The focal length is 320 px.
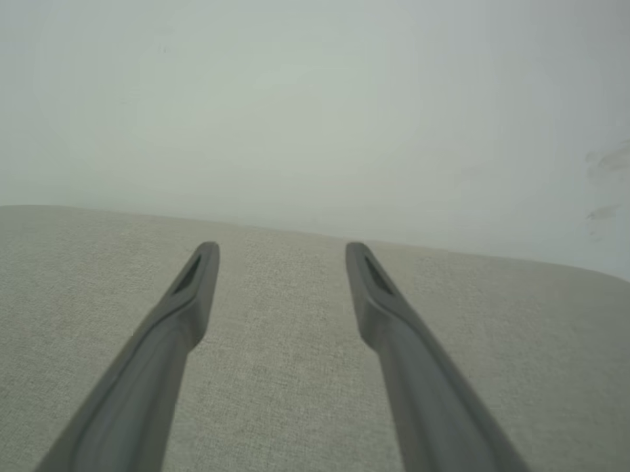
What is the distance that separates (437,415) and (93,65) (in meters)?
0.754

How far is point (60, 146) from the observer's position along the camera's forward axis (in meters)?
0.650

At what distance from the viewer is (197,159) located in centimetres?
62.0

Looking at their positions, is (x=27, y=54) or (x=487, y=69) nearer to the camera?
(x=487, y=69)

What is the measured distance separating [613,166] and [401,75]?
1.184 ft

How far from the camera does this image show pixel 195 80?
54.7cm

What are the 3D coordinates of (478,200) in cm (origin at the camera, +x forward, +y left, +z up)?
(58.8, -28.1, 6.2)

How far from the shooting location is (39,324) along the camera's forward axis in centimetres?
28.5

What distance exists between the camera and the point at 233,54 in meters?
0.519

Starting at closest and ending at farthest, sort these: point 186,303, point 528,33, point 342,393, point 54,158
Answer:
1. point 186,303
2. point 342,393
3. point 528,33
4. point 54,158

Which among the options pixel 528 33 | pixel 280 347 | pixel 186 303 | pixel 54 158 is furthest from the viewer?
pixel 54 158

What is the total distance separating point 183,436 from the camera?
0.216 meters

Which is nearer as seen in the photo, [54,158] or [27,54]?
[27,54]

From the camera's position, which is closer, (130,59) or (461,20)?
(461,20)

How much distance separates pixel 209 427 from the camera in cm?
22.4

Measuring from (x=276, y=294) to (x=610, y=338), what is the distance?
338 mm

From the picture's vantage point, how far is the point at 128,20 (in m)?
0.510

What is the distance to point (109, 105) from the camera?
0.589 m

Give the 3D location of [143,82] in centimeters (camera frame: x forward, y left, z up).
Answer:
(56.0, 32.0, 28.8)

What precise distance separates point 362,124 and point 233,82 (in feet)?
0.764

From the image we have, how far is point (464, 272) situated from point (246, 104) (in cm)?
43.6

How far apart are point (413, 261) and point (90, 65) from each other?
0.670 m

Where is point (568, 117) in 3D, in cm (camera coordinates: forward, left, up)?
(50.8, -37.9, 17.8)
